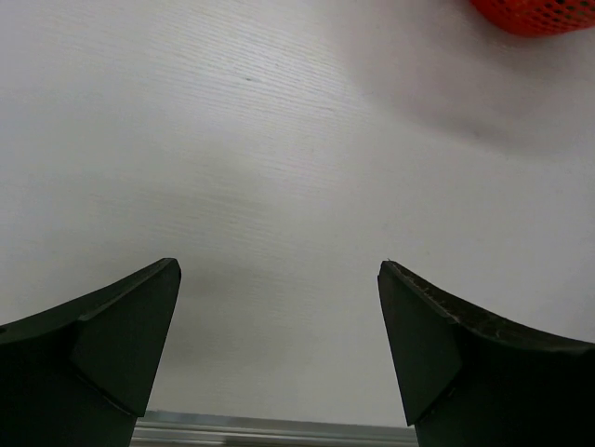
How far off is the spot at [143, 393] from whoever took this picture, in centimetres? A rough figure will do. 12 cm from the camera.
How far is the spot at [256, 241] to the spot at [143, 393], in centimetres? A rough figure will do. Looks like 20 cm.
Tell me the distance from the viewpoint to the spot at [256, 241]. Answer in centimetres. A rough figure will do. Somewhere near 31 cm.
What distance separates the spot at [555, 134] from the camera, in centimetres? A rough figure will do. 35 cm, roughly.
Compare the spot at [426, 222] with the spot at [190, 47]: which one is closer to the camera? the spot at [190, 47]
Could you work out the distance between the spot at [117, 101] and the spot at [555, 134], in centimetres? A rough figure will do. About 39 cm, straight-line.
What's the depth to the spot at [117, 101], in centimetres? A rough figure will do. It's about 27 cm away.
